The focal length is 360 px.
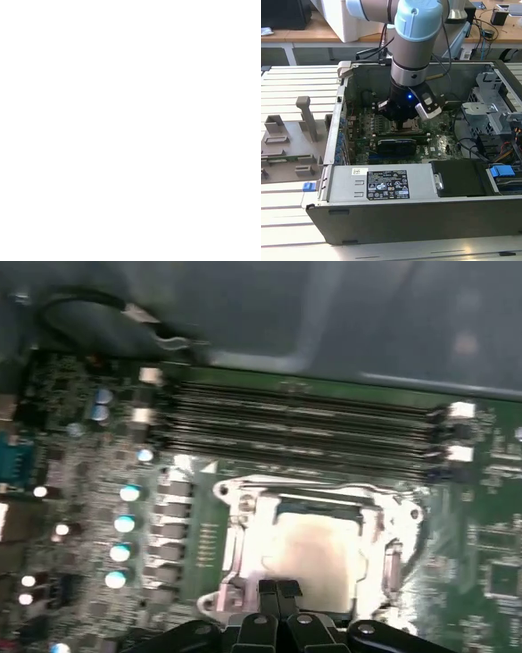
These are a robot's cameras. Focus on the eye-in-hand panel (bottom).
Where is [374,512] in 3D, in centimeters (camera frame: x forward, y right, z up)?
(17.2, 5.5, -2.7)

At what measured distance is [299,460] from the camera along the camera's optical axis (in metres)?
0.18

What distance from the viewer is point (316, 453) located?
0.18 m

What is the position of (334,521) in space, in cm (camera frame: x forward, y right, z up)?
(16.9, 3.5, -3.1)

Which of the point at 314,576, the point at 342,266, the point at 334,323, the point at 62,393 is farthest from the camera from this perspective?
the point at 62,393

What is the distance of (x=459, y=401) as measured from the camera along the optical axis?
183mm

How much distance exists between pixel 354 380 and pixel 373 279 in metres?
0.08

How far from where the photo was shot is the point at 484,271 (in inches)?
3.90

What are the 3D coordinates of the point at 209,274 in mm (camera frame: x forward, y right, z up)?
(118, -17, 61)

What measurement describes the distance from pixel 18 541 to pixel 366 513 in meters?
0.17

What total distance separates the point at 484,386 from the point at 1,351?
0.718 ft

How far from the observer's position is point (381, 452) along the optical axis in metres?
0.18

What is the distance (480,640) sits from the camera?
16.8 cm

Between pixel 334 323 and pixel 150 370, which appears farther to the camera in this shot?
pixel 150 370

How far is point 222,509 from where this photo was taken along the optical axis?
17.8 cm

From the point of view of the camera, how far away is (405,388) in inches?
7.28

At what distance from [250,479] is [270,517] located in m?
0.02

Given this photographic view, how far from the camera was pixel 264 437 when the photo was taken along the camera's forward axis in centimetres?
18.2

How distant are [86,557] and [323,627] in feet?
0.42

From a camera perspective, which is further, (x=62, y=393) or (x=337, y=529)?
(x=62, y=393)

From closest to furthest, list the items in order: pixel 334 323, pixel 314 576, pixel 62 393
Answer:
pixel 334 323 → pixel 314 576 → pixel 62 393

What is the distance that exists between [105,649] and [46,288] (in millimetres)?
161

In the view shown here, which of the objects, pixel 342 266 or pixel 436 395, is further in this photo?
pixel 436 395
